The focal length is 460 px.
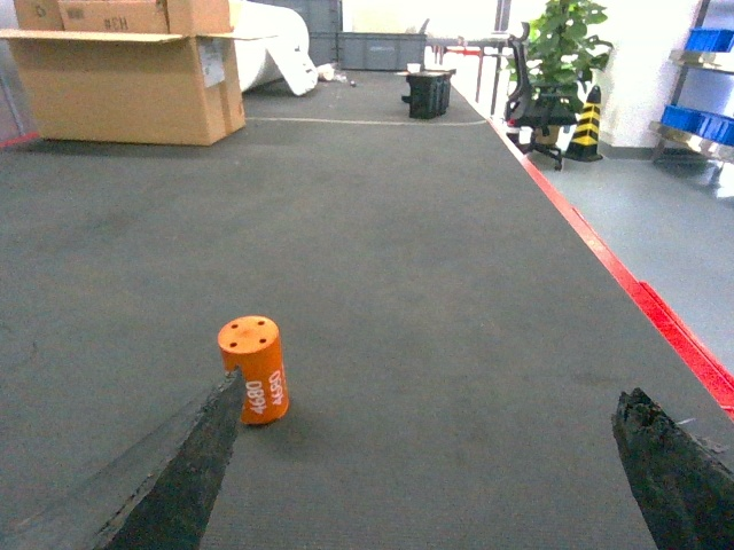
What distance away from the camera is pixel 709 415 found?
394mm

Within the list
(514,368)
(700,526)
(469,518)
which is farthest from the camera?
(514,368)

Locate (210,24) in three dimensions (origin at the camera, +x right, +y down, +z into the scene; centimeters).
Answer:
(-39.8, -63.6, 111.0)

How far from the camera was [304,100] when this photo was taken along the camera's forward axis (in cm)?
184.7

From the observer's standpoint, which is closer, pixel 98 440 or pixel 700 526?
pixel 700 526

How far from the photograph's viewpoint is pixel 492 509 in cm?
31.4

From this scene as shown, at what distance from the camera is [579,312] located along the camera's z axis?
0.532m

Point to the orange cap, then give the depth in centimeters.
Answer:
(255, 369), 34.0 centimeters

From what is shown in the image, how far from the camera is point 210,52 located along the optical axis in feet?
3.660

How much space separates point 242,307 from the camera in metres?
0.524

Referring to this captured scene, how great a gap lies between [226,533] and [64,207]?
2.377 feet

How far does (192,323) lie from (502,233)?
0.482 meters

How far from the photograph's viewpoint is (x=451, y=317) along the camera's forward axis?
1.692 ft

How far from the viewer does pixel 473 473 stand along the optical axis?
0.338 meters

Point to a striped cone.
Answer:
(587, 119)

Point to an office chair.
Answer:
[538,93]

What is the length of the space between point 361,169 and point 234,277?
517mm

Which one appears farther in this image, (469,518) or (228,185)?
(228,185)

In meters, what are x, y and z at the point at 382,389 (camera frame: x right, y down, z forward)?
(0.007, 0.092, 0.413)

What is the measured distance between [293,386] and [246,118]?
1.287 metres
